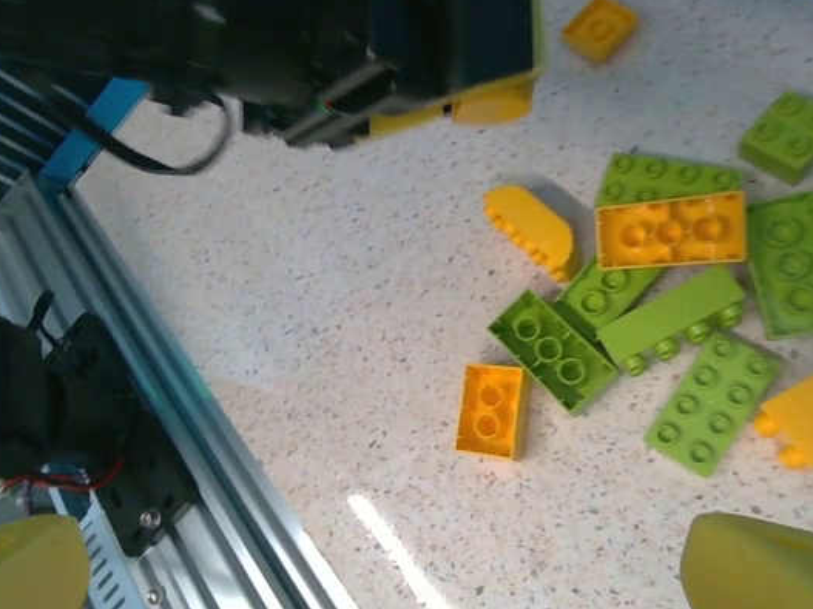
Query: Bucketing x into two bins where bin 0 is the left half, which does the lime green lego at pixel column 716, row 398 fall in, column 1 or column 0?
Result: Column 1
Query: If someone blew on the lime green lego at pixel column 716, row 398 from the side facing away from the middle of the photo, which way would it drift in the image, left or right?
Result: Left
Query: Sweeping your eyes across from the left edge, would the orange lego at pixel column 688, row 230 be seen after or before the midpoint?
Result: After
